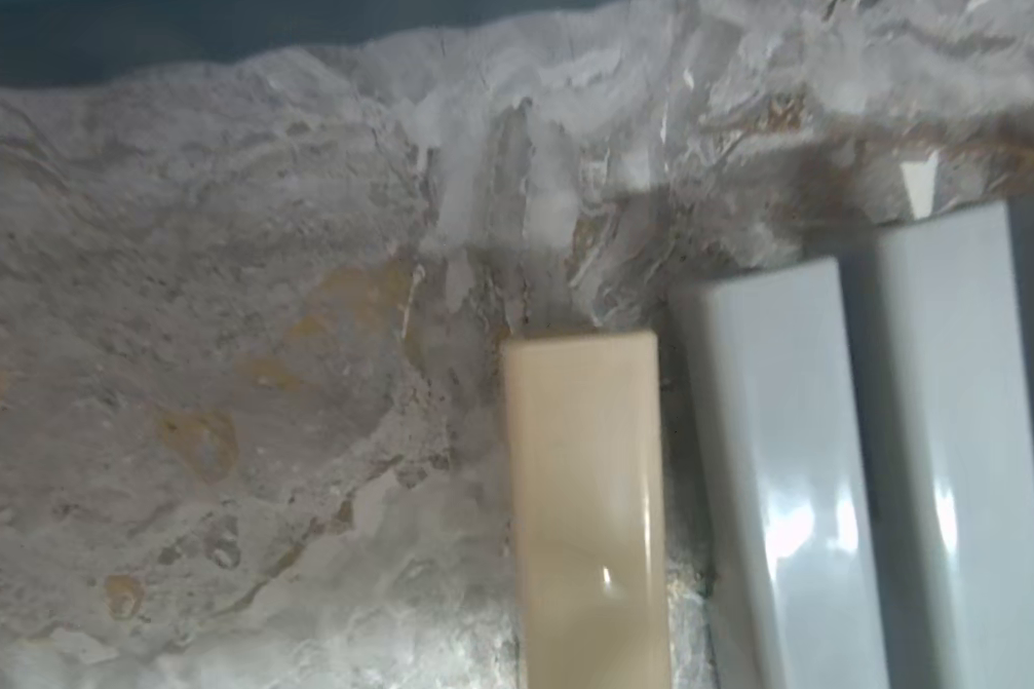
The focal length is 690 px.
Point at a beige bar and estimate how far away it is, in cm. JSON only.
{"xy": [585, 447], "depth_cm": 11.7}
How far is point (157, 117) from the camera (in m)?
0.134
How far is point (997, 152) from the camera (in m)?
0.164
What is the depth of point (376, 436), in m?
0.145
